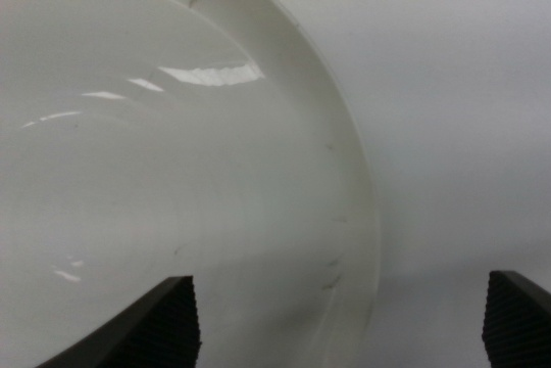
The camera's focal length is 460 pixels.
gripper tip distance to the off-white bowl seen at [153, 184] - 3 inches
